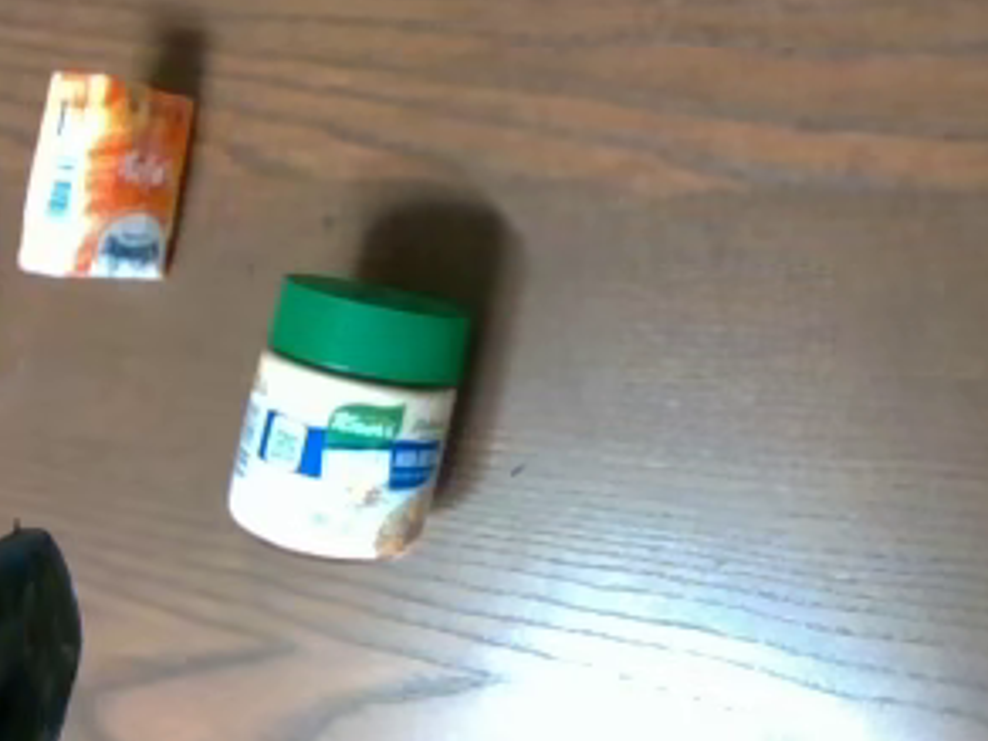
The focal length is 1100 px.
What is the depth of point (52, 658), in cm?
9.4
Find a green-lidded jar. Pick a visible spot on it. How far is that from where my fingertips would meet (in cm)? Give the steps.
Where the fingertips would meet: at (606, 621), depth ≈ 9.5 cm
Green-lidded jar: at (367, 346), depth ≈ 34.9 cm
Ahead = object depth - fingertip depth = 34.9 - 9.5 = 25.4 cm
Right of the fingertips ≈ -7.6 cm
Down from the fingertips ≈ 0.6 cm
Total distance = √(ahead² + right² + down²) = √(25.4² + (-7.6)² + 0.6²) = 26.5 cm
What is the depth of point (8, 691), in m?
0.087
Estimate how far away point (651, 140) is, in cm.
39.2
